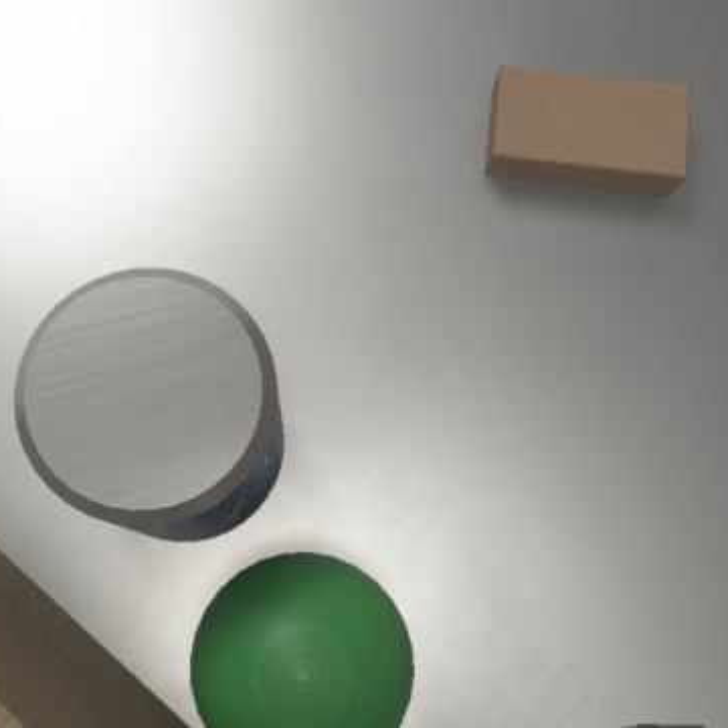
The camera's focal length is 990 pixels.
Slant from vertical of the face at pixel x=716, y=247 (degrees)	90°
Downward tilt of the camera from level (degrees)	77°
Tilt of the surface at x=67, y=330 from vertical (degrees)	90°
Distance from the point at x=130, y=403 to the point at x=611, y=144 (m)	0.22 m
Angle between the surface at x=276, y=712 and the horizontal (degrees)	22°
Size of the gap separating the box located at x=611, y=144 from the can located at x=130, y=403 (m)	0.13 m
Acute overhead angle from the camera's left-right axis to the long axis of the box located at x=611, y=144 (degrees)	6°
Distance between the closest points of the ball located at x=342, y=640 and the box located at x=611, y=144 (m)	0.17 m
